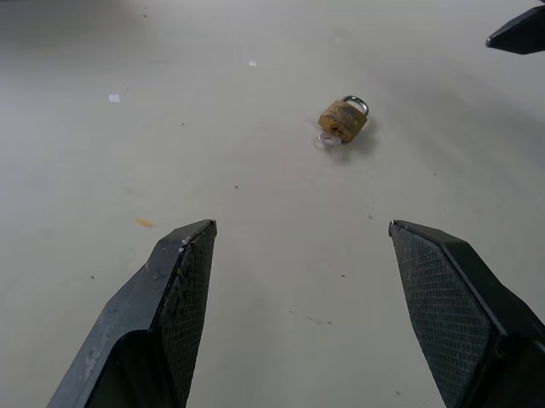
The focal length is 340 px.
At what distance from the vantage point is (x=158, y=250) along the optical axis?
75 millimetres

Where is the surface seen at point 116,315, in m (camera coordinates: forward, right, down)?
(0.061, -0.029, 0.020)

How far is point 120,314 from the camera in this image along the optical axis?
0.200ft

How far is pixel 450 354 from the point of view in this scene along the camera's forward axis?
2.72 inches

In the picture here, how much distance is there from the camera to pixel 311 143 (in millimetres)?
206

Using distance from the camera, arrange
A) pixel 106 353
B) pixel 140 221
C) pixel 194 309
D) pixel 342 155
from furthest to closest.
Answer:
pixel 342 155
pixel 140 221
pixel 194 309
pixel 106 353

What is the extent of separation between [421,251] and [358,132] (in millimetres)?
139

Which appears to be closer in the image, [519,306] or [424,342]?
[519,306]

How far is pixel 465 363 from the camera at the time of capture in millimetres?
64

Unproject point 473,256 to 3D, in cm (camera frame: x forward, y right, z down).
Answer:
(7.5, 4.5, 1.1)

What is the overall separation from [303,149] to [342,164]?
2.6 cm

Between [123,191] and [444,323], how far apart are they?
14.2cm

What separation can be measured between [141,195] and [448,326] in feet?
0.45

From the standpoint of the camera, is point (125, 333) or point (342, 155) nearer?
point (125, 333)

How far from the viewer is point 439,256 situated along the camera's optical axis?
7.3cm

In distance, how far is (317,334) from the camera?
11.7 centimetres

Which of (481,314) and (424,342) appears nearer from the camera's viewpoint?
(481,314)

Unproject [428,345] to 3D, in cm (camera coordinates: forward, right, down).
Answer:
(8.0, 3.7, 3.4)

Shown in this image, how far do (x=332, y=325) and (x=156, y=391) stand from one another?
72 millimetres

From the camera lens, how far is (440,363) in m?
0.07

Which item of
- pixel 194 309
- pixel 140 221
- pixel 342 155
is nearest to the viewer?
pixel 194 309

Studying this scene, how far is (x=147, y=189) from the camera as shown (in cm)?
16.1

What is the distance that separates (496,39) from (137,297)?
0.23m
